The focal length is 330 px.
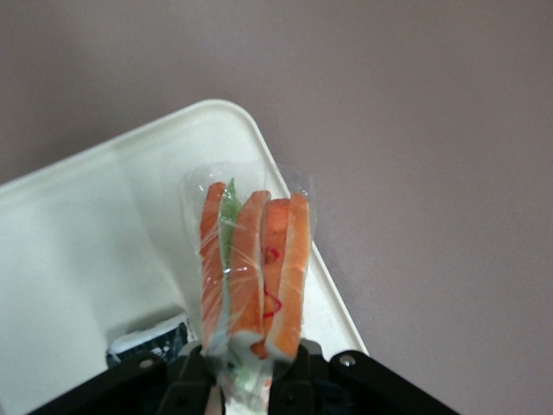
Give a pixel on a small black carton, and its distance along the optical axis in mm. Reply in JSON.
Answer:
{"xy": [146, 342], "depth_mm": 225}

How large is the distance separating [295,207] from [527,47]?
1.097 feet

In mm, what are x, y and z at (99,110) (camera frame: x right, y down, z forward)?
(-140, -76, 255)

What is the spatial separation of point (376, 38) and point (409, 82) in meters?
0.05

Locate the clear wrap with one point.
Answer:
(251, 272)

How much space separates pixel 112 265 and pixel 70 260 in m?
0.03

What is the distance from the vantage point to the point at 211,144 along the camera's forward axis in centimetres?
26.1

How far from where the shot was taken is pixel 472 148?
30.2 cm

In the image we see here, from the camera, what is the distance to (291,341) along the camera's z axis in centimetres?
10.4

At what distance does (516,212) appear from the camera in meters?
0.30

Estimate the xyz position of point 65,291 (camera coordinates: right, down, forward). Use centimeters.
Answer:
(-15.4, 6.0, 23.6)

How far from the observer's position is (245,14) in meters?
0.28

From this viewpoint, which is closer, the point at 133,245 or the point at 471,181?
the point at 133,245

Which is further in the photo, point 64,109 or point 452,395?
point 452,395

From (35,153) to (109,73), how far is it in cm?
8.2

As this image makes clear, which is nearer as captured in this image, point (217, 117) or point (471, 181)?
point (217, 117)

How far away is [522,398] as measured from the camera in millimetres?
292

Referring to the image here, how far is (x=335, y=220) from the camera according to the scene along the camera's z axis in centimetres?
27.8

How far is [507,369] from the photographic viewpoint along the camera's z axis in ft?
0.96
